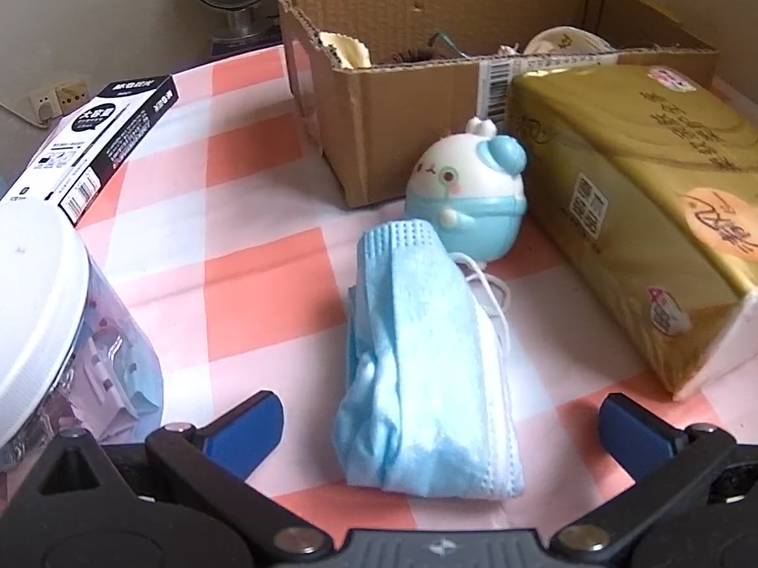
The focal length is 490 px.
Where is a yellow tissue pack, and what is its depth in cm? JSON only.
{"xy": [694, 229], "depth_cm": 12.6}
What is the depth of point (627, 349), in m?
0.169
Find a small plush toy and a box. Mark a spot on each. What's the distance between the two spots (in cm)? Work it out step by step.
Small plush toy: pixel (467, 184), depth ~ 16.5 cm
Box: pixel (373, 120), depth ~ 18.1 cm
Offset across the image ~ 4.6 cm
Depth offset = 18.1 - 16.5 = 1.6 cm
Straight-line distance = sqrt(offset across the image**2 + depth offset**2) = sqrt(4.6**2 + 1.6**2) = 4.9 cm
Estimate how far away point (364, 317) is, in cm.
13.8
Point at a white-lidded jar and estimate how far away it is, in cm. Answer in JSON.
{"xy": [33, 346], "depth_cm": 8.7}
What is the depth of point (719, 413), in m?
0.150
